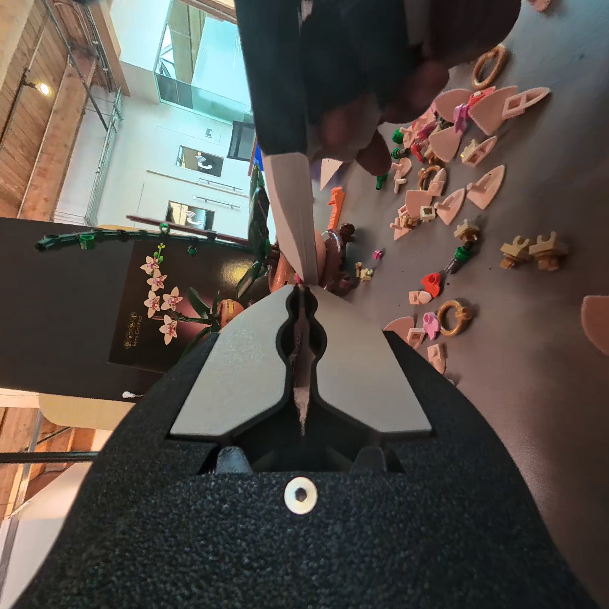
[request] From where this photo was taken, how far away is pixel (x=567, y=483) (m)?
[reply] 0.09
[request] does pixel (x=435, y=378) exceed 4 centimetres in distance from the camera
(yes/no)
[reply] Yes
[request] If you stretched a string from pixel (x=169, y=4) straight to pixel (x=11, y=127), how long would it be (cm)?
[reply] 294
